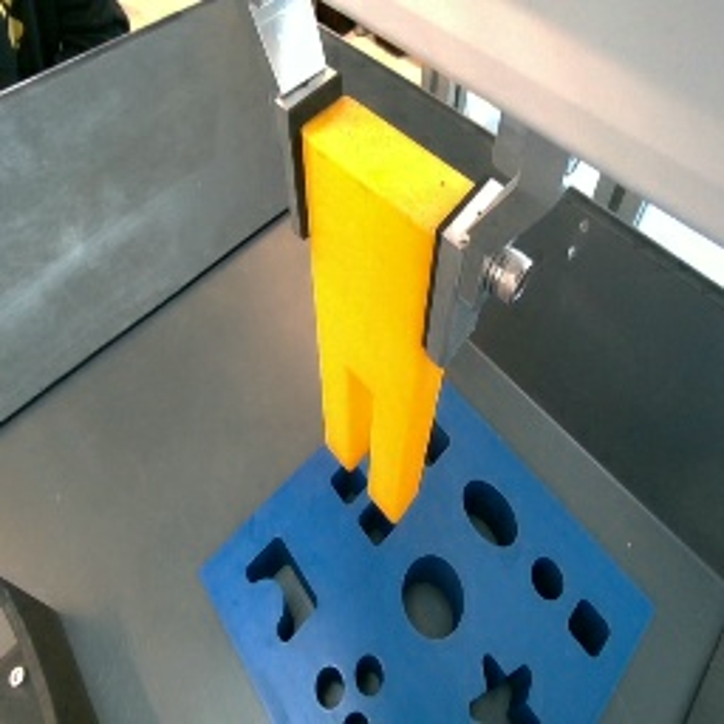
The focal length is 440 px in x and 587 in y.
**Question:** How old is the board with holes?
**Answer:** Can't tell from the photo

**Question:** Would you say the yellow block at pixel (377, 298) lies more than 0.24 metres from where the camera is?
**Answer:** no

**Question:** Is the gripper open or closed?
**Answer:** Closed on an object

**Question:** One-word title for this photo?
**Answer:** Insertion

